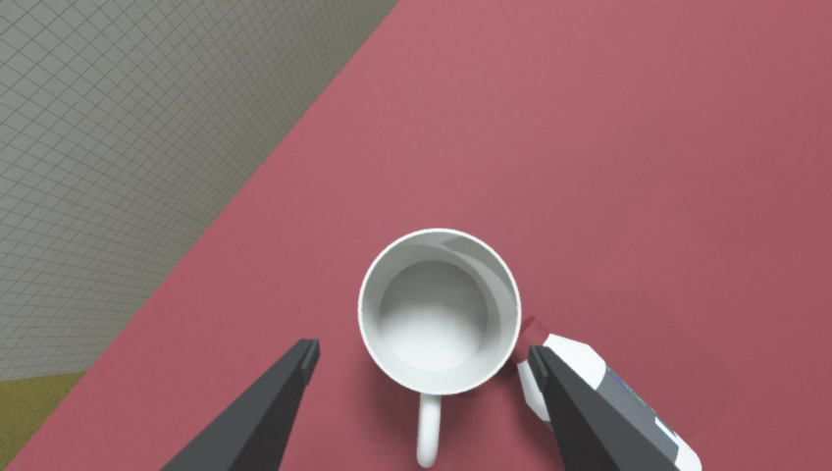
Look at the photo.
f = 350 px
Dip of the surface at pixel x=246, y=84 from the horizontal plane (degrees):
90°
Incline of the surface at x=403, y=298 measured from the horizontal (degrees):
0°
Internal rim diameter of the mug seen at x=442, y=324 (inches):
3.2in
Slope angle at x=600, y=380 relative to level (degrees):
25°
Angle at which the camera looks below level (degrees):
75°
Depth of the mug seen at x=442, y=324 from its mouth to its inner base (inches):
2.8in
